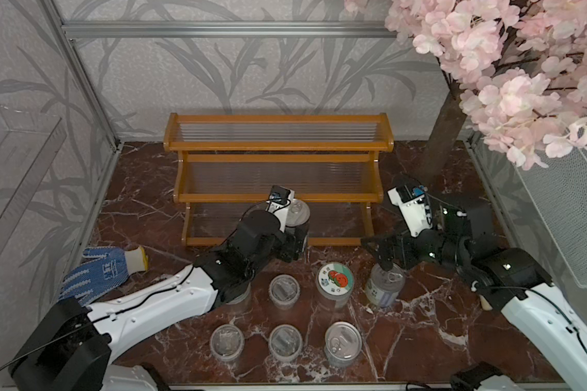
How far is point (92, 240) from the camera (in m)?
1.006
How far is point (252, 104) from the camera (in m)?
1.173
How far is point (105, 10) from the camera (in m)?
0.940
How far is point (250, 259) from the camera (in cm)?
61.8
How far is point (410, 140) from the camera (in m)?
1.228
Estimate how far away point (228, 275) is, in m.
0.606
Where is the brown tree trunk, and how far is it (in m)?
(436, 155), 0.915 m
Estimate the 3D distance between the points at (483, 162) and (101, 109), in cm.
120.6
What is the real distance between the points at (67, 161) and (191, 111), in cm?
37.8
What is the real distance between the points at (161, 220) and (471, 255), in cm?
77.3
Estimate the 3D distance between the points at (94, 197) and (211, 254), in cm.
68.5
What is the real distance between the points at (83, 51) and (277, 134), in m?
0.595
